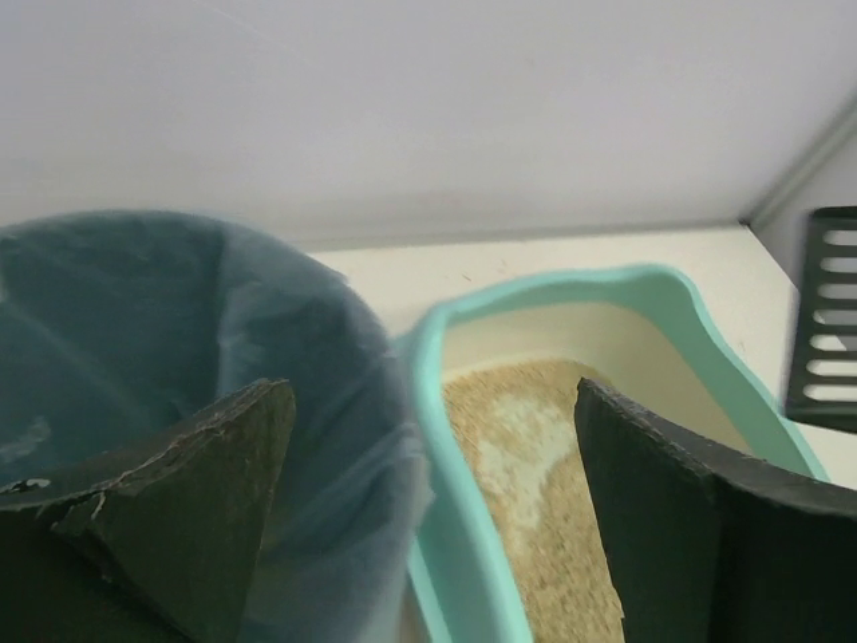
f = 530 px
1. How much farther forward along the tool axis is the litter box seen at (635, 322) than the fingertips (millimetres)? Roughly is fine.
260 mm
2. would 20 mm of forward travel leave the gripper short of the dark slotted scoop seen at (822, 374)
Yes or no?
Yes
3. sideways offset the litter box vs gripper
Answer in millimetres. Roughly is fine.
203 mm to the right
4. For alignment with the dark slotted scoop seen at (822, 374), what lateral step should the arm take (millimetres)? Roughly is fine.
168 mm to the right
